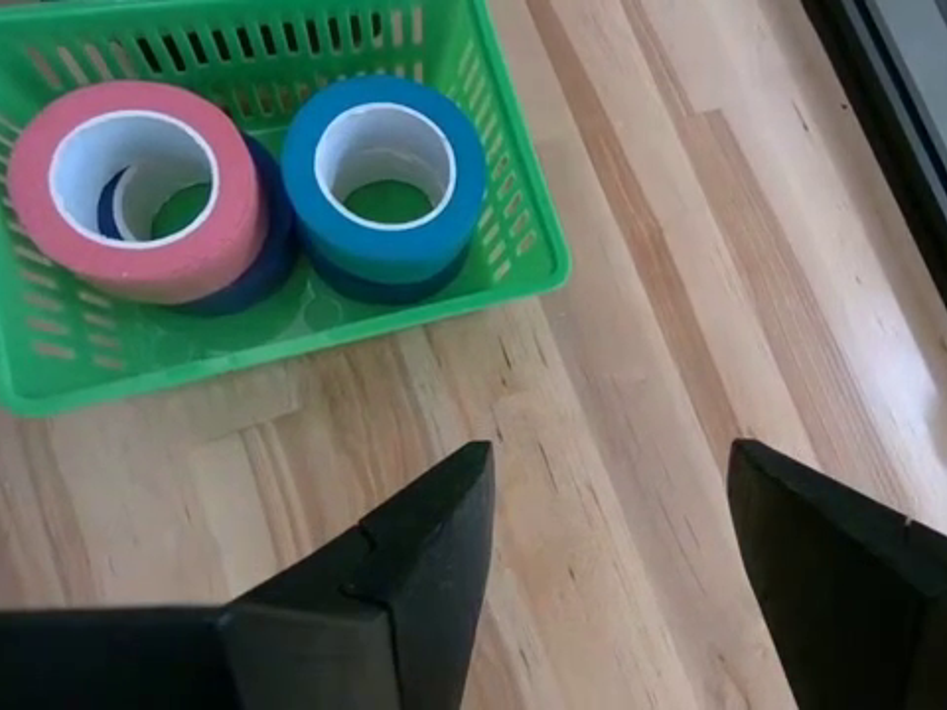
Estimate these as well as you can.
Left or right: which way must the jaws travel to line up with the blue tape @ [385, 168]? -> left
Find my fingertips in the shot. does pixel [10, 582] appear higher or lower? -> lower
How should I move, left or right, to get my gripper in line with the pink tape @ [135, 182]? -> left
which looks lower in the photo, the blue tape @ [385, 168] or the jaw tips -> the jaw tips
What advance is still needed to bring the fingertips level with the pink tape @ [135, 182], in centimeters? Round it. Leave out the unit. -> 11
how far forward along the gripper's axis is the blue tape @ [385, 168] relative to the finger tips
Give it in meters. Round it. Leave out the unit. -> 0.14
